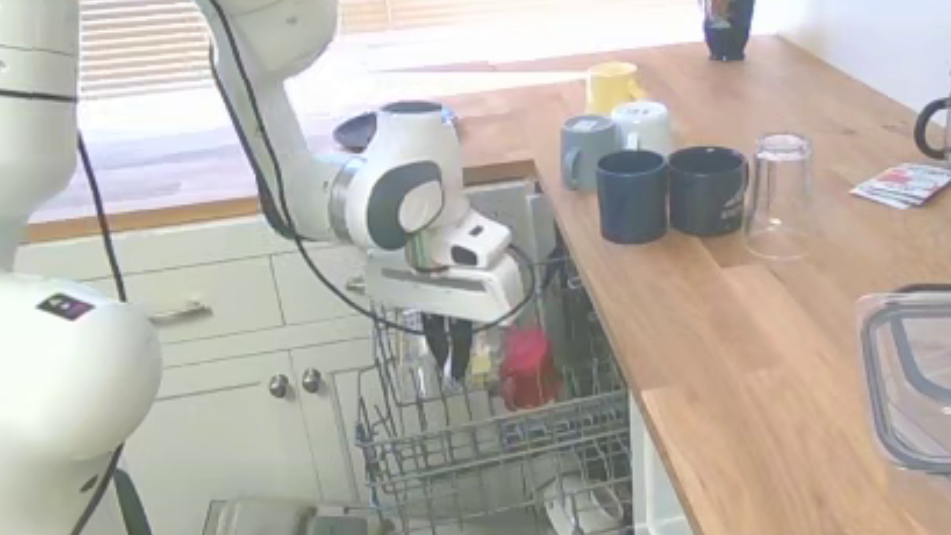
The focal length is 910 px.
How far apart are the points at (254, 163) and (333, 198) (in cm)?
8.8
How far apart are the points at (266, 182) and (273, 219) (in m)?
0.041
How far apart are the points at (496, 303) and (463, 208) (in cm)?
11.3
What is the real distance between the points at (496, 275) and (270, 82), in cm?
32.8
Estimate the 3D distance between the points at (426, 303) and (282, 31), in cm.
41.8
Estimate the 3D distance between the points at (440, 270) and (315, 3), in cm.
37.7
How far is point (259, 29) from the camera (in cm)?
74.0
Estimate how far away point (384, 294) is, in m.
1.085
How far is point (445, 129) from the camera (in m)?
0.976
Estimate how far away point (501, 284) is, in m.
1.005
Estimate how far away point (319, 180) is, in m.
0.911
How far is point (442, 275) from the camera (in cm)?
104.1
